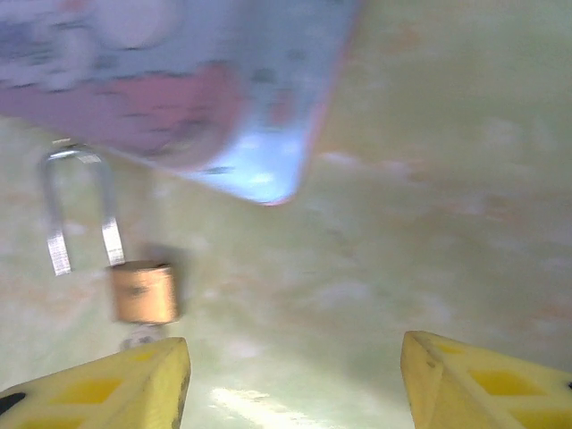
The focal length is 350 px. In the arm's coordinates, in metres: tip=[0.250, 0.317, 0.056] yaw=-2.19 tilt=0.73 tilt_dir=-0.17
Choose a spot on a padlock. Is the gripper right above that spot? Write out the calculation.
Padlock: pixel (144, 291)
Spot straight below the gripper: (338, 331)
Gap right in the image ≈ -0.080 m
Gap up in the image ≈ 0.017 m
Image right, in the arm's axes = (cos(yaw), sin(yaw)) = (cos(-2.19), sin(-2.19)) = (-0.580, -0.814)
Image up, in the arm's axes = (-sin(yaw), cos(yaw)) = (0.814, -0.580)
Move = gap right × image right + gap up × image up = -0.080 × (-0.580, -0.814) + 0.017 × (0.814, -0.580) = (0.060, 0.055) m
Target = tip + move = (0.250, 0.317) + (0.060, 0.055) = (0.310, 0.372) m
Length of the move = √(0.060² + 0.055²) = 0.081 m
Lined up (within 0.02 m)? 0.081 ≥ 0.02, so no
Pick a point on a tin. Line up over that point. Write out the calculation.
Tin: pixel (179, 99)
Spot straight below the gripper: (338, 331)
Gap right in the image ≈ -0.016 m
Gap up in the image ≈ 0.062 m
Image right, in the arm's axes = (cos(yaw), sin(yaw)) = (cos(-2.19), sin(-2.19)) = (-0.580, -0.814)
Image up, in the arm's axes = (-sin(yaw), cos(yaw)) = (0.814, -0.580)
Move = gap right × image right + gap up × image up = -0.016 × (-0.580, -0.814) + 0.062 × (0.814, -0.580) = (0.060, -0.023) m
Target = tip + move = (0.250, 0.317) + (0.060, -0.023) = (0.310, 0.294) m
Length of the move = √(0.060² + (-0.023)²) = 0.064 m
Lined up before moving (within 0.02 m)? 0.064 ≥ 0.02, so no
